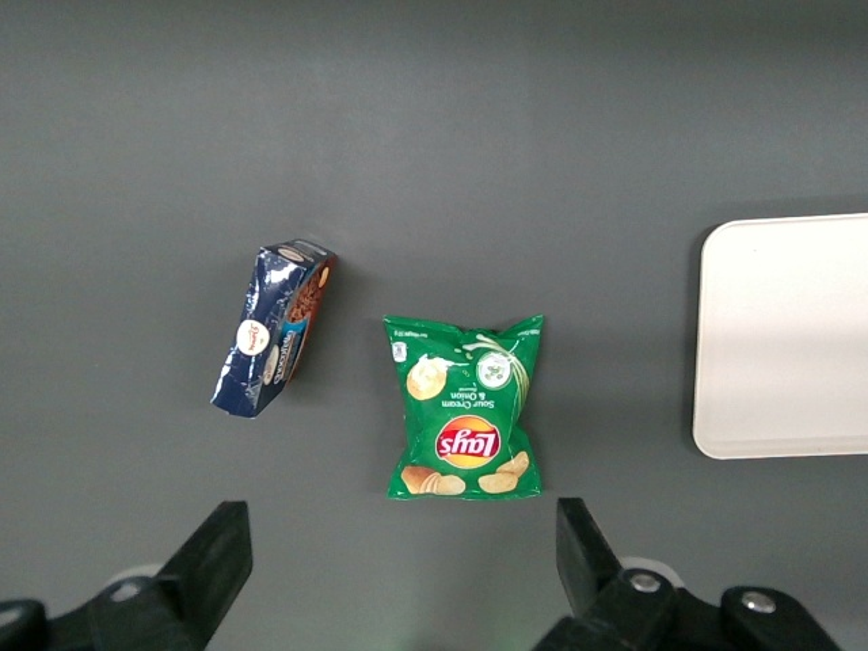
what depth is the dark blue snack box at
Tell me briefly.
About 44.6 cm from the camera.

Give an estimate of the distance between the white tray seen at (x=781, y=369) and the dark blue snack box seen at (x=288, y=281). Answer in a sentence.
The distance is about 51.8 cm.

